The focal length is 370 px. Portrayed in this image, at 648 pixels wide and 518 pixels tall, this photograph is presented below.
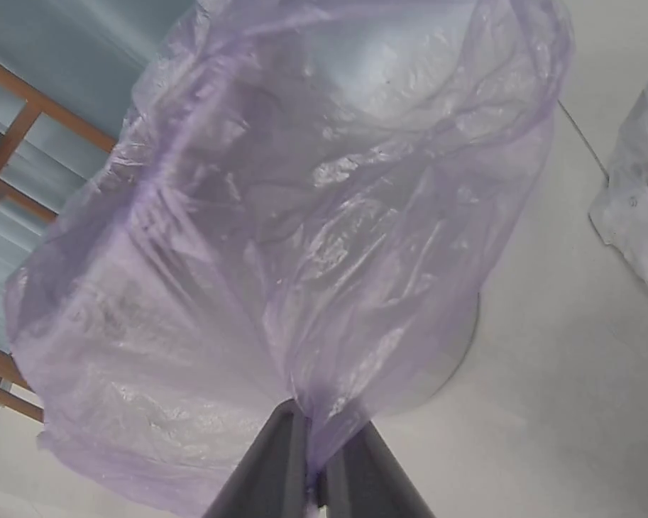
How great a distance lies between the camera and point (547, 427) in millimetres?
200

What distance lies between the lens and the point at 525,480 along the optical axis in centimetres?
19.4

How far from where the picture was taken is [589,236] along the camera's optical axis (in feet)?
0.749

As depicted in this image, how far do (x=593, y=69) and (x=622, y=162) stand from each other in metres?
0.156

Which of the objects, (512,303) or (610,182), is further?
(512,303)

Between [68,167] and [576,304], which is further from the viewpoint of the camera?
[68,167]

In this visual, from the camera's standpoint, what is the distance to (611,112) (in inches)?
9.61

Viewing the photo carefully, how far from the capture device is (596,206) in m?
0.219

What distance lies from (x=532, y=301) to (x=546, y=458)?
10.6cm

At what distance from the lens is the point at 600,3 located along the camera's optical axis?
0.282 meters

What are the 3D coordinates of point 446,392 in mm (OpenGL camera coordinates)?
(89, -99, -258)

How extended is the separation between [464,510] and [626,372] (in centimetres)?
13.2

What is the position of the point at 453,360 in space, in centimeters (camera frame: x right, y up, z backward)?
(9.5, -7.6, -26.3)

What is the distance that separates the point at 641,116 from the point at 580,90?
0.151 m

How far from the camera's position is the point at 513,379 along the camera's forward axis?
9.01 inches

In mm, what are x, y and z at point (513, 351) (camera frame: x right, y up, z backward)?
(130, -66, -237)

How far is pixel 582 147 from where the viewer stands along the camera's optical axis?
0.835 feet

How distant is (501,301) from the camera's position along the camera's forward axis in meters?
0.258

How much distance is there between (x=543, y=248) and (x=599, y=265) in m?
0.044

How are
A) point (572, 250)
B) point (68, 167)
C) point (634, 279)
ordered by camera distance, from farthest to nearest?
point (68, 167) → point (572, 250) → point (634, 279)

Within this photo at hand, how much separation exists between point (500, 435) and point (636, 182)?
17.8cm

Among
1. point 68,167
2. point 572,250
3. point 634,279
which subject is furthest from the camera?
point 68,167
